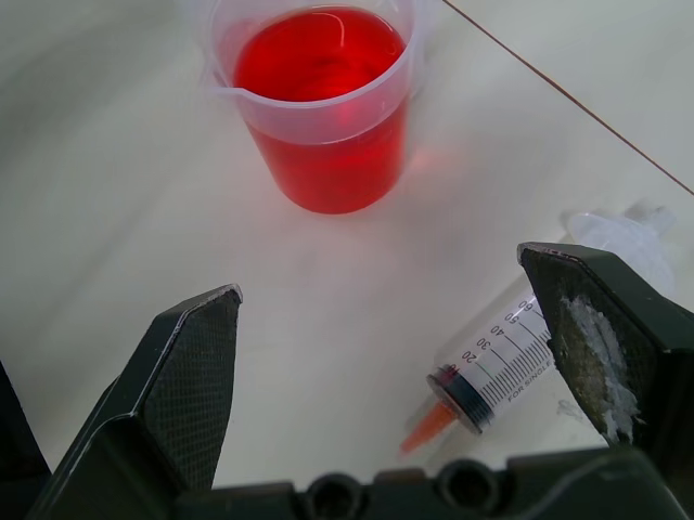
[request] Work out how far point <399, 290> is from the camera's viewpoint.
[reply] About 22.9 cm.
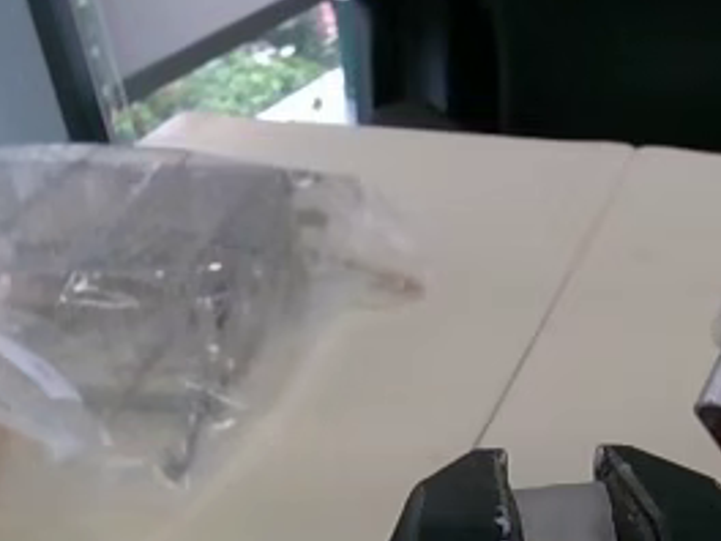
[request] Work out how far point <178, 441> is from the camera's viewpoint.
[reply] About 46.9 cm.
